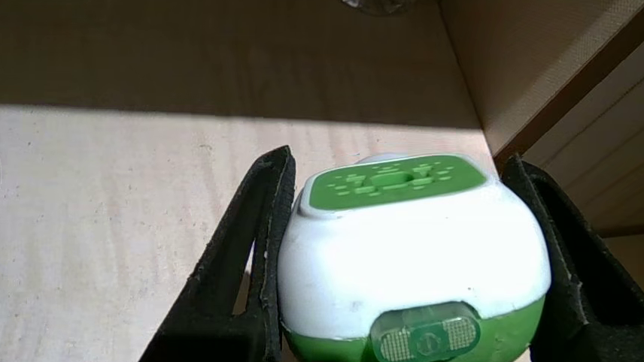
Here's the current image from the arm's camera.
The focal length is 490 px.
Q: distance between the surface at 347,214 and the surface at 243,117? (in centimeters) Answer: 16.5 centimeters.
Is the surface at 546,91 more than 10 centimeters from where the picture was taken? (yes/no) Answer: Yes.
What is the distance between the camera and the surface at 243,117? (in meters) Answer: 0.233 meters.
